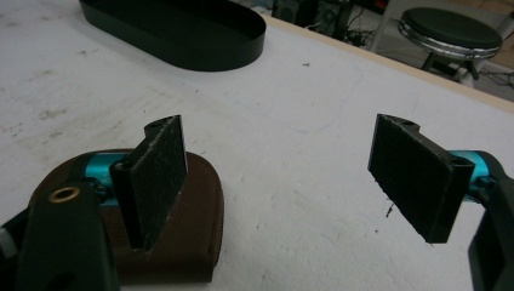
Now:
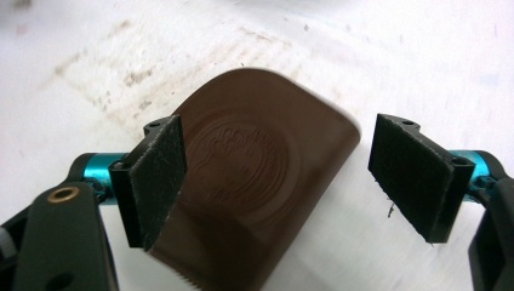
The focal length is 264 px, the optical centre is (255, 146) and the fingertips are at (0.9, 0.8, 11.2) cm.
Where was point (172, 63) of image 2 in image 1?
[87, 106]
